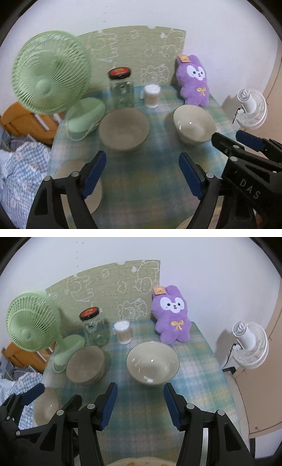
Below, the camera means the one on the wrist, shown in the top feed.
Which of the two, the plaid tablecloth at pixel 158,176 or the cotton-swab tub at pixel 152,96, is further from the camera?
cotton-swab tub
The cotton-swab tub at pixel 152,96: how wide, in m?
0.054
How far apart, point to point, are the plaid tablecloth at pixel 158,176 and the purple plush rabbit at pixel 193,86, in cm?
32.1
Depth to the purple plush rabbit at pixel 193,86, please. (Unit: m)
0.348
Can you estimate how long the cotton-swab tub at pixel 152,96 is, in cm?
8.8
